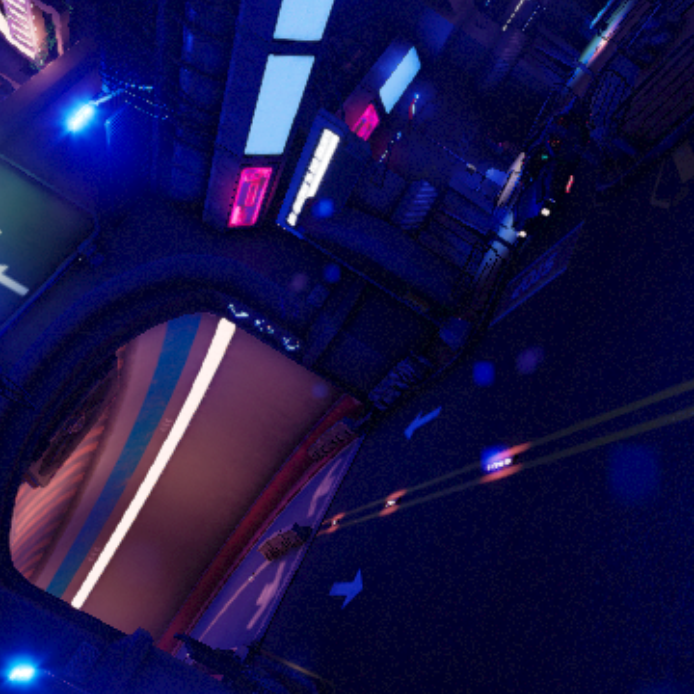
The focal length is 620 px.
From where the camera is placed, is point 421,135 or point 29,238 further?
point 421,135

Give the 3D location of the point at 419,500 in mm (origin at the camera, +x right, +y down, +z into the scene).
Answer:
(1928, 3916, 16059)

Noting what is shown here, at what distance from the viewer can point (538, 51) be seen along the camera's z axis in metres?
30.6

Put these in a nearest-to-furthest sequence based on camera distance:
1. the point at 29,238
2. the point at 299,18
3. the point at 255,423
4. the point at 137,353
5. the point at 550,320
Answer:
1. the point at 550,320
2. the point at 299,18
3. the point at 29,238
4. the point at 137,353
5. the point at 255,423

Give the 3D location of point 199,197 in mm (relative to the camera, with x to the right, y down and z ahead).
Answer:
(-5590, -5827, 24068)

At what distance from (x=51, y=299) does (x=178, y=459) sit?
22529 millimetres

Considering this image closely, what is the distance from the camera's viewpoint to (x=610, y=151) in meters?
15.2

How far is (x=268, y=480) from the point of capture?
136 feet

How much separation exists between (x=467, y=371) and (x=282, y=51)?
1043 centimetres

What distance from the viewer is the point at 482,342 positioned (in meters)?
18.8

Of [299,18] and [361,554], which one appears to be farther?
[361,554]

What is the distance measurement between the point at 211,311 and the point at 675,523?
24.3m

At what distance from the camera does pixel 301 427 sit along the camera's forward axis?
3641 cm

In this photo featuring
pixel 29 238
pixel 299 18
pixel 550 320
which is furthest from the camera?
pixel 29 238

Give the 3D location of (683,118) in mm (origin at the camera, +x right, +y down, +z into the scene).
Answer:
(7609, -5171, 13081)

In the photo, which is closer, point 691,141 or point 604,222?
point 691,141

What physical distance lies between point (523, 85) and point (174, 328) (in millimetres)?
21617

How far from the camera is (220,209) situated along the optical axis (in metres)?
23.4

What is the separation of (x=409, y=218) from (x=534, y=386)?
44.9 feet

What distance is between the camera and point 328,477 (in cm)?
3054

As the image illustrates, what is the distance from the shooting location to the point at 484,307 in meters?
20.1

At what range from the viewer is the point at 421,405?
21.5 meters

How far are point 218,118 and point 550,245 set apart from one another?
1140 cm
